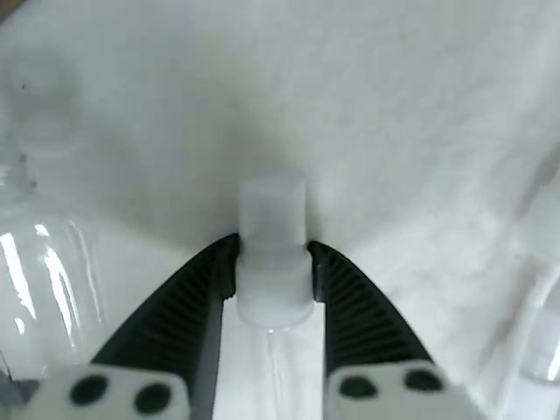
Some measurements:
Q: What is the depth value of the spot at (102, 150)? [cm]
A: 12.8
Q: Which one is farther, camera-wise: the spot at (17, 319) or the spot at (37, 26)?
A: spot at (17, 319)
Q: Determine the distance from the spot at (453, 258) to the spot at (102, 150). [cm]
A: 13.1
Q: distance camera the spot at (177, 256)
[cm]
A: 14.5
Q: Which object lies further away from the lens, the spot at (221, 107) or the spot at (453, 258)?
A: spot at (453, 258)
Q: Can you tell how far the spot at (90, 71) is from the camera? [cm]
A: 11.8
